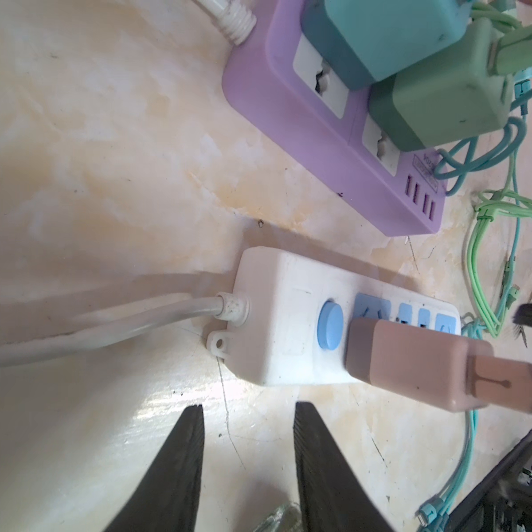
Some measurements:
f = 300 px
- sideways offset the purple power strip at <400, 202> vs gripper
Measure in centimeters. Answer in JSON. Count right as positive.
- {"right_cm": 8.8}
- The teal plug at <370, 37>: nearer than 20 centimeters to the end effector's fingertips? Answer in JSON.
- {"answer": true}
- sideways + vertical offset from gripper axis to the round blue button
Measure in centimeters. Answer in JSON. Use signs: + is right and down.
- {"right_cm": 3.7, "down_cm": -0.2}
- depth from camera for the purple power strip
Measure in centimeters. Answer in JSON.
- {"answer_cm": 16.8}
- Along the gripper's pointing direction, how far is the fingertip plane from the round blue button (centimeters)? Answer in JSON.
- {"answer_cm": 4.0}
